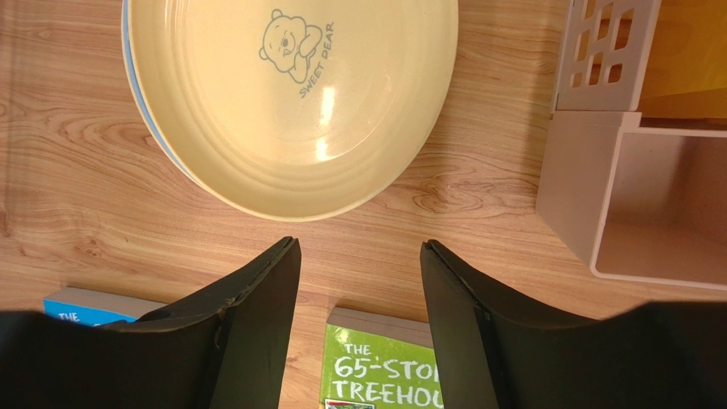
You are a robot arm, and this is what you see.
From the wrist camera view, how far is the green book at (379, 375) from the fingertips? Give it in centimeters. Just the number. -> 15.6
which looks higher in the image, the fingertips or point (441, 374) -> the fingertips
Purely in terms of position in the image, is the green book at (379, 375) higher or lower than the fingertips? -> lower
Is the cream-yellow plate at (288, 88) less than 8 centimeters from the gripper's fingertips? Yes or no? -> no
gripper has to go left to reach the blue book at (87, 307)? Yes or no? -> yes
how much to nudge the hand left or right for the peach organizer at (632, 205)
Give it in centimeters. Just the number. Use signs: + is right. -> +17.1
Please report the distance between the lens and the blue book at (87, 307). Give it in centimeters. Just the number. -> 29.9
